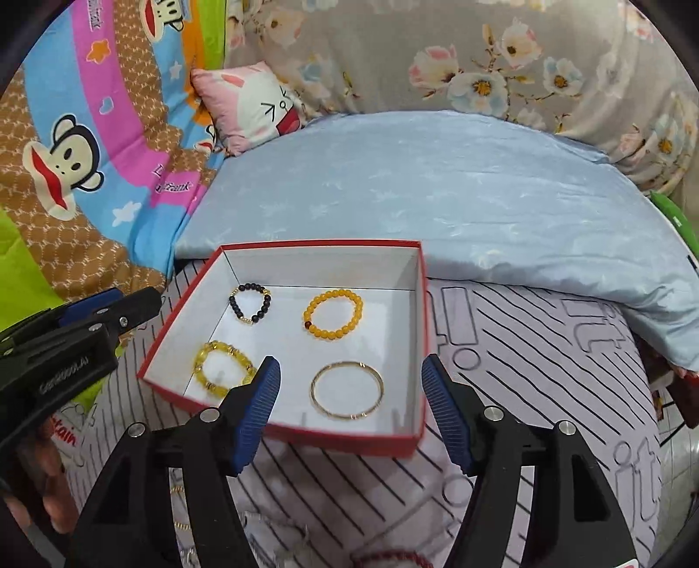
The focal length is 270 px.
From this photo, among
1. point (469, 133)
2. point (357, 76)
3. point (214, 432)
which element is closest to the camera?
point (214, 432)

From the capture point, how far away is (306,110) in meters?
0.875

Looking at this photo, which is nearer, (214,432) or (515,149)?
(214,432)

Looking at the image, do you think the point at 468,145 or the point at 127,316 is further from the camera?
the point at 468,145

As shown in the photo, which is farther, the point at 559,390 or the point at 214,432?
the point at 559,390

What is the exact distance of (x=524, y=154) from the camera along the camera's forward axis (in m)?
0.554

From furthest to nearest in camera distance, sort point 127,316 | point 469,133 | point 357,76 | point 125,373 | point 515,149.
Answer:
1. point 357,76
2. point 469,133
3. point 515,149
4. point 125,373
5. point 127,316

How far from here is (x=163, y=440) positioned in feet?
0.199

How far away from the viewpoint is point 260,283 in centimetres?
32.3

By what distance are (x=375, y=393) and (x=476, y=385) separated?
0.292ft

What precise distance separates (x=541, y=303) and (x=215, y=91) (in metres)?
0.943

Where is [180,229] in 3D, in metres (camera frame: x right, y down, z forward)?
(-0.292, -0.110, 0.389)

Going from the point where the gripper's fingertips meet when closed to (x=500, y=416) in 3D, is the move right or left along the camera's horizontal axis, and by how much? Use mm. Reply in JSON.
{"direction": "right", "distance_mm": 44}

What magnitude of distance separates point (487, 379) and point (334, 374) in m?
0.136

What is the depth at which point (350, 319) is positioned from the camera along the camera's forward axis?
275 millimetres

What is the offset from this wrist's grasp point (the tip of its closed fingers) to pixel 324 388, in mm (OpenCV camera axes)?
(-24, 45, 95)

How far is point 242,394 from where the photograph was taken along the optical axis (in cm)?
8.5

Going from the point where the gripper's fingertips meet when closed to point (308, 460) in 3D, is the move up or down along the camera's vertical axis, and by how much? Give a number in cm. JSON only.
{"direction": "down", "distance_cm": 9.2}

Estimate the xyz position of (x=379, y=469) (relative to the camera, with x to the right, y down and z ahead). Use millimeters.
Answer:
(21, 130, 169)

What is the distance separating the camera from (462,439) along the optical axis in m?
0.064

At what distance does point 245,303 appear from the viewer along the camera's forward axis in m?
0.308

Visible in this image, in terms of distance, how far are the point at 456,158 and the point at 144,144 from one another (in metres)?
0.715

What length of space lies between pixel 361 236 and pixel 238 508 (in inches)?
12.20

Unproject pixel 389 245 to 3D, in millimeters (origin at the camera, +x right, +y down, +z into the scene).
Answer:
(38, -47, 260)

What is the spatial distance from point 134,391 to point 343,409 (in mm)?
246

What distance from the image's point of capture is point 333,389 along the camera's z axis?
22.2 centimetres

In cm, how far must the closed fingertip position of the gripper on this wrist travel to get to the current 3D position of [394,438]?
4.7
